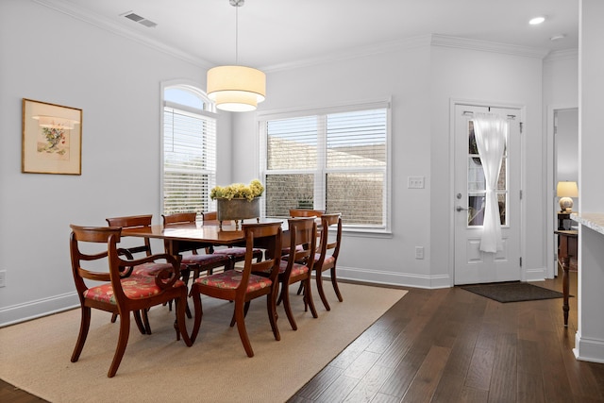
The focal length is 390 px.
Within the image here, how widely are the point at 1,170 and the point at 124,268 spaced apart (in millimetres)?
1294

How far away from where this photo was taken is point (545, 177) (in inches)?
191

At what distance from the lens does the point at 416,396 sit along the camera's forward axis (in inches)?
81.3

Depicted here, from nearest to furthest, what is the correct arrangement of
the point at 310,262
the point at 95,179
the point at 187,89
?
the point at 310,262, the point at 95,179, the point at 187,89

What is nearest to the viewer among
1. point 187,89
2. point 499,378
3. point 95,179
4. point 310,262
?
point 499,378

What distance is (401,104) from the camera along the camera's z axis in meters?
4.63

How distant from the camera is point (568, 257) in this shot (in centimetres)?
310

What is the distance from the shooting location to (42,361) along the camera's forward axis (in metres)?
2.49

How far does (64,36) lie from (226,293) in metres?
2.96

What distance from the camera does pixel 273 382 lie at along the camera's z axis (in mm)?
2205

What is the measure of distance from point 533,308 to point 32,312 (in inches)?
181

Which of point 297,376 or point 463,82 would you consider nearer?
point 297,376

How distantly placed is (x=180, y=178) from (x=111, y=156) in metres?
1.08

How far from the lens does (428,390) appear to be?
213 centimetres

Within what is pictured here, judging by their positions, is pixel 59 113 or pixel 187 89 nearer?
pixel 59 113

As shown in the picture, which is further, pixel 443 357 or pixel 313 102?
pixel 313 102

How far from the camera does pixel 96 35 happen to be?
12.9ft

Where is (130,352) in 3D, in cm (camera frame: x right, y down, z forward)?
(-116, 103, 262)

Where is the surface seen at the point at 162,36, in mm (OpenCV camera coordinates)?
(-1601, -1900, 4441)

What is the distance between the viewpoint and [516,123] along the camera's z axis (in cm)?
476

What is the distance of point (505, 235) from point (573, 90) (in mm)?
1993

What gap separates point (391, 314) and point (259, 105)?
3.54 meters

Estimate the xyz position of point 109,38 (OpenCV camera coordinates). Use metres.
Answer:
(-2.02, -1.71, 4.05)
